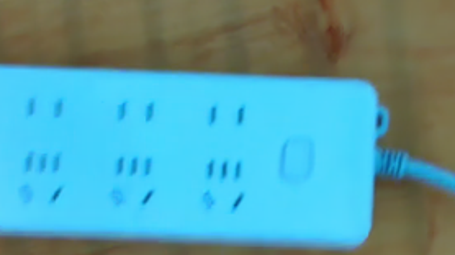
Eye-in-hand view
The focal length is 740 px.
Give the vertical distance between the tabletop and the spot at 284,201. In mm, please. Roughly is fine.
28 millimeters
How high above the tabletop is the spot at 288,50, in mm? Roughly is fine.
0 millimeters
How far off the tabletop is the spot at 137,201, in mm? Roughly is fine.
28 millimeters
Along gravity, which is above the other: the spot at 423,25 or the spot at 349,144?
the spot at 349,144
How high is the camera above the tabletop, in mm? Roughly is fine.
370 millimeters
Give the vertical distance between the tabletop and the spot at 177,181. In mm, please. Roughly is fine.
28 millimeters
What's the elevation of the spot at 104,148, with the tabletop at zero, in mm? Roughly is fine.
28 millimeters
